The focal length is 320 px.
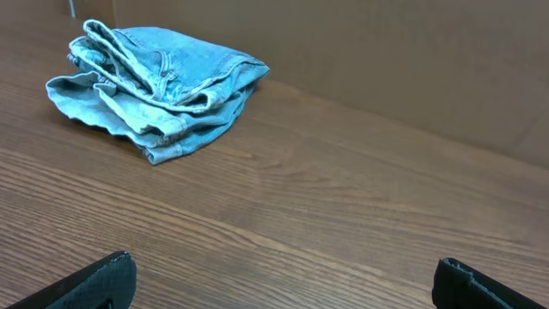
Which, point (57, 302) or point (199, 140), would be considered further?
point (199, 140)

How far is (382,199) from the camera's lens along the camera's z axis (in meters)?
0.397

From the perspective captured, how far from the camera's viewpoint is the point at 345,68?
57.0cm

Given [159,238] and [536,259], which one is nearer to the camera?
[159,238]

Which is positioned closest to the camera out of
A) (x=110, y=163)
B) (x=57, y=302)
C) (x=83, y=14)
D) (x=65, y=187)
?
(x=57, y=302)

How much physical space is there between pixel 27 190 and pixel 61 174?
0.030 metres

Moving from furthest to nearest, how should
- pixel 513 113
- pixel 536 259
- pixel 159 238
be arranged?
pixel 513 113
pixel 536 259
pixel 159 238

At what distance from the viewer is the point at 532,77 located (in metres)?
0.509

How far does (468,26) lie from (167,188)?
0.505 meters

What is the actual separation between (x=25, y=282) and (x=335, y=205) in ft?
0.939

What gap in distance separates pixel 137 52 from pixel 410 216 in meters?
0.428

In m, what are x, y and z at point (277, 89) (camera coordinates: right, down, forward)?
(0.006, -0.121, 0.590)

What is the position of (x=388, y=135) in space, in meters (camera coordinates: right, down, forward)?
(0.202, -0.034, 0.548)

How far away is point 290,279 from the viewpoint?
0.274 meters

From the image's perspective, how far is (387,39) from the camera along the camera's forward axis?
1.719 feet

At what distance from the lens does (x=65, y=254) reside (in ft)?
0.817

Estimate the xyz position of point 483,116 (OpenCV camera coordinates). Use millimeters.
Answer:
(390, -70, 567)

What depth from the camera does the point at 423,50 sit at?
1.711 feet

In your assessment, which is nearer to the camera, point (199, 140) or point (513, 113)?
point (199, 140)

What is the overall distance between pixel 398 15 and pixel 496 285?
0.518m

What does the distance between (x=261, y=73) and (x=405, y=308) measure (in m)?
0.395

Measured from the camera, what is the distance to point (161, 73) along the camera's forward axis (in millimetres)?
457

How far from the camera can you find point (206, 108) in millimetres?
391
